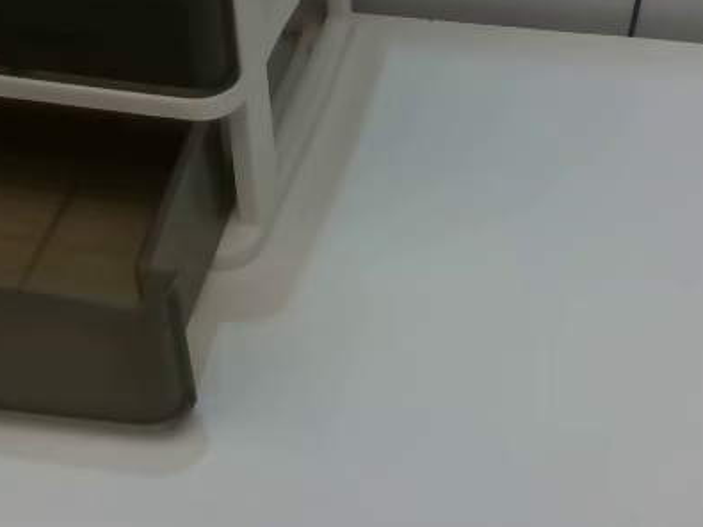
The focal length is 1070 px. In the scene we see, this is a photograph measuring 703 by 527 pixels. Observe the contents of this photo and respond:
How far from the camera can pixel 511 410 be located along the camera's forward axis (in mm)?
462

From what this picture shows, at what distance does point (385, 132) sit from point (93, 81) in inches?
7.82

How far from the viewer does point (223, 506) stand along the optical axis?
0.430 meters

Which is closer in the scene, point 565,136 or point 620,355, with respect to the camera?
point 620,355

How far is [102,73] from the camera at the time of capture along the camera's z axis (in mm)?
444

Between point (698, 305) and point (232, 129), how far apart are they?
231 millimetres

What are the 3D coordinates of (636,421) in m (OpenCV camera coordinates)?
(0.121, 0.067, 0.457)

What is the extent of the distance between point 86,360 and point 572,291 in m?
0.229

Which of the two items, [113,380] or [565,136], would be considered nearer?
[113,380]

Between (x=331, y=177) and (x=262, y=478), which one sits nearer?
(x=262, y=478)

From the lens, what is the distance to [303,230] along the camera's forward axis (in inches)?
21.39

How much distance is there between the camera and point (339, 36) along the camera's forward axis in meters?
0.651

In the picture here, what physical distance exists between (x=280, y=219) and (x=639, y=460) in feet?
0.707

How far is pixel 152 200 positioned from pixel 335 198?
95mm

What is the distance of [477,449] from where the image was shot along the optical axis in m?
0.447

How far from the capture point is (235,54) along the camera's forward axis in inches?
17.51

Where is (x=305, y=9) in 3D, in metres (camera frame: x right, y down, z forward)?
(-0.027, -0.146, 0.618)

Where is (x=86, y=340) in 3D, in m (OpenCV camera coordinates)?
(-0.101, 0.030, 0.411)

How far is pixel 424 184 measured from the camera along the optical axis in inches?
22.34

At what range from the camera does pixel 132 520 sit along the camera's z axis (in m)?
0.426

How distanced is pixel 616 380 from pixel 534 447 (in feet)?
0.177
